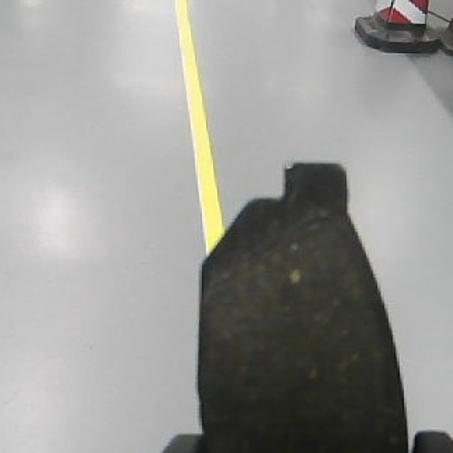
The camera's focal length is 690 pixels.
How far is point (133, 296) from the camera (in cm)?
171.7
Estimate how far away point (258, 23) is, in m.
3.363
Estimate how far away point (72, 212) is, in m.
1.959
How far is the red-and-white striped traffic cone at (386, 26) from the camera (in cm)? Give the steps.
Real size ≈ 33.5 cm
Opposite edges: (355, 26), (425, 26)
Size in the image = 425 − 355 = 70 px
Depth = focal length × real size / size in the image = 690 × 33.5 / 70 = 330.2 cm
